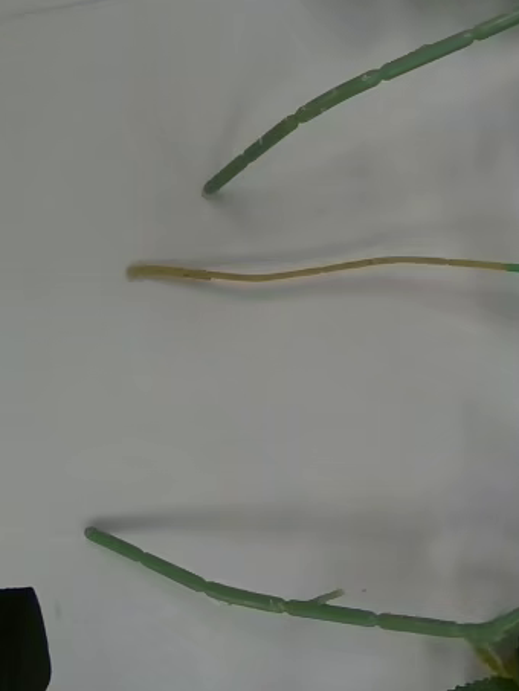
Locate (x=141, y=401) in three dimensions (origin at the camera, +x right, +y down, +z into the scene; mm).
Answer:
(-51, 24, 263)

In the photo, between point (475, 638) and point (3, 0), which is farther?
point (3, 0)

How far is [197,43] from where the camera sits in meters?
0.258

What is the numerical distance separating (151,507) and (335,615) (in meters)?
0.088

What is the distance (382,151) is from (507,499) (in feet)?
0.500

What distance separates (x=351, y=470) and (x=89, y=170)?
17.3cm

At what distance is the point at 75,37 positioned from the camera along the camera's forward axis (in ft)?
0.874

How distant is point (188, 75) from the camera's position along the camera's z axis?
0.259 metres

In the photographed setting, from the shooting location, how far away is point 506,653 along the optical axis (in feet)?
0.784

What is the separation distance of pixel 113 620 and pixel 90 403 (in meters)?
0.093

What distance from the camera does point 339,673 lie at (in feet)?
0.825

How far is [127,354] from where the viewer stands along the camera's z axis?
10.38 inches

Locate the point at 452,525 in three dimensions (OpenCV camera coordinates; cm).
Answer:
(7.9, 7.3, 24.5)

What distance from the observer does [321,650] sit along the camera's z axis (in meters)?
0.253

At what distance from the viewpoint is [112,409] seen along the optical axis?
0.265 meters

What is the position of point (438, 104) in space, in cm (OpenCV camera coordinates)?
(7.6, -10.2, 24.4)

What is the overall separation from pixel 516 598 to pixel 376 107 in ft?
0.690

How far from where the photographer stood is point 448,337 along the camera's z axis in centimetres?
24.4
